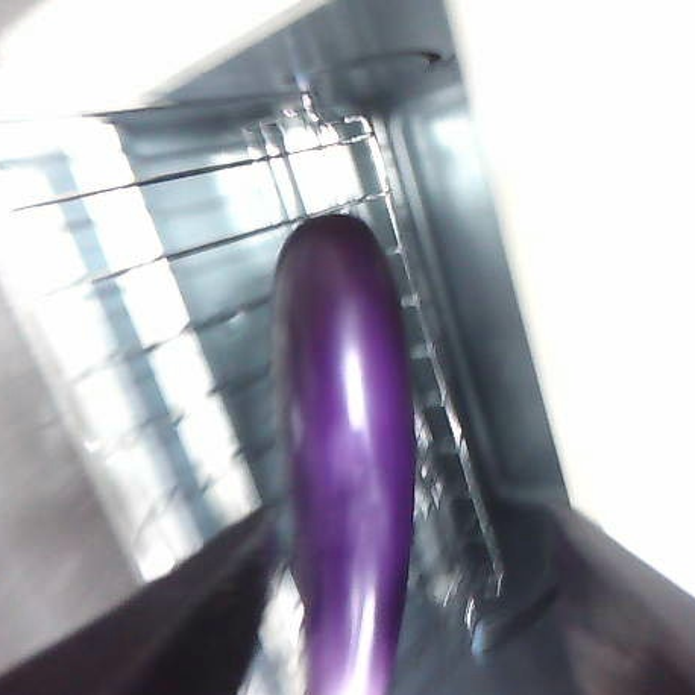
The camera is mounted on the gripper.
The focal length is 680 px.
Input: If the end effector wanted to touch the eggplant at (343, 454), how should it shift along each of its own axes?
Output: 2.2 cm left, then 3.4 cm down, then 8.8 cm forward
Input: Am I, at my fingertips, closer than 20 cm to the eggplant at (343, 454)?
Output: yes
